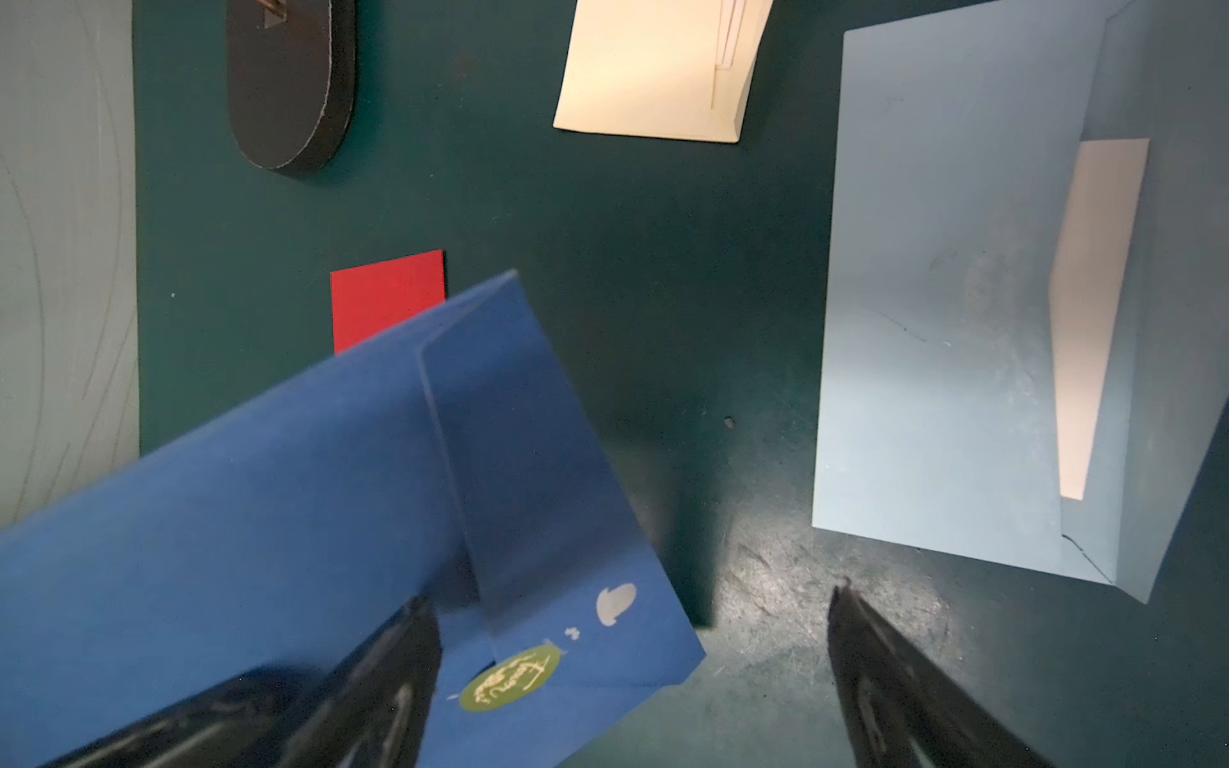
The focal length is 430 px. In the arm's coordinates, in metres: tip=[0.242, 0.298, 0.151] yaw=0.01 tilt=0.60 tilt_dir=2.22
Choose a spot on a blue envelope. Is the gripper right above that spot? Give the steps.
Blue envelope: at (266, 499)
Where the gripper would land: (727, 486)
Error right in the image ≈ -0.051 m
Error up in the image ≈ 0.030 m (measured in the arm's xy plane; from this camera angle, the point appears below the landing spot)
Image right, in the arm's axes = (cos(yaw), sin(yaw)) = (cos(0.01), sin(0.01)) = (1.000, 0.010)
Image up, in the arm's axes = (-sin(yaw), cos(yaw)) = (-0.010, 1.000)
Move = error right × image right + error up × image up = -0.051 × (1.000, 0.010) + 0.030 × (-0.010, 1.000) = (-0.051, 0.029) m
Goal = tip + move = (0.242, 0.298) + (-0.051, 0.029) = (0.191, 0.327) m
Length of the move = √((-0.051)² + 0.029²) = 0.059 m
Lined up (within 0.02 m)? 0.059 ≥ 0.02, so no
